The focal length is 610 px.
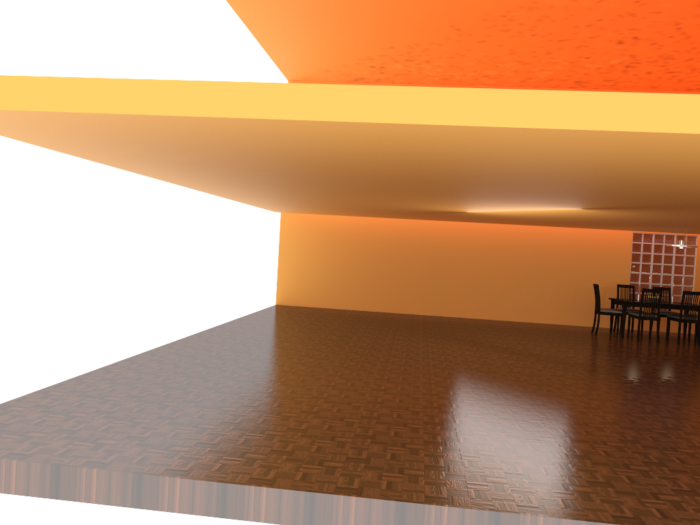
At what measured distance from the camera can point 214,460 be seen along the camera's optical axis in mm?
3146

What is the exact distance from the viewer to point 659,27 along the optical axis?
7.76 metres

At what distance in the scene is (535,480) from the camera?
10.3 feet

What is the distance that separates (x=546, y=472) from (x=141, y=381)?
3104 millimetres

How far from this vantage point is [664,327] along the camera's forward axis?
10.6 meters

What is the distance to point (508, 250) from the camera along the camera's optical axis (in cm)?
1090

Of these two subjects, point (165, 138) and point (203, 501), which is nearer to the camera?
point (203, 501)

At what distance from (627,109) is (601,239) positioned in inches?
343

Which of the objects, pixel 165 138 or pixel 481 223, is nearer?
pixel 165 138

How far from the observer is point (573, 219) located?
8229mm

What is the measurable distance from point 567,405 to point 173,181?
4.24 m

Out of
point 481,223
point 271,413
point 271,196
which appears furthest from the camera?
point 481,223

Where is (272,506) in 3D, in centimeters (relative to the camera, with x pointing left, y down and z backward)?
(36, 114, -283)

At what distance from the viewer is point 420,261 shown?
36.4 feet

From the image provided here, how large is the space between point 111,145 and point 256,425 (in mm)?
2032

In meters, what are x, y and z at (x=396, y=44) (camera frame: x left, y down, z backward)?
(-0.68, -3.23, -8.98)

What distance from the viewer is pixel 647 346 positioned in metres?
8.61

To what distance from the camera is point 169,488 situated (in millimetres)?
2890

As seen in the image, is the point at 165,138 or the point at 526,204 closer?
the point at 165,138

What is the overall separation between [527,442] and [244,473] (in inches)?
70.8

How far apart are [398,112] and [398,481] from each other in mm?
1782

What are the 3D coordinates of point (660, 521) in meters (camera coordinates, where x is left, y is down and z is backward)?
(-1.38, 1.16, -2.71)

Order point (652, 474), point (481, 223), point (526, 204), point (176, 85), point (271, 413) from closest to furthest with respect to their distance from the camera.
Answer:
point (176, 85), point (652, 474), point (271, 413), point (526, 204), point (481, 223)
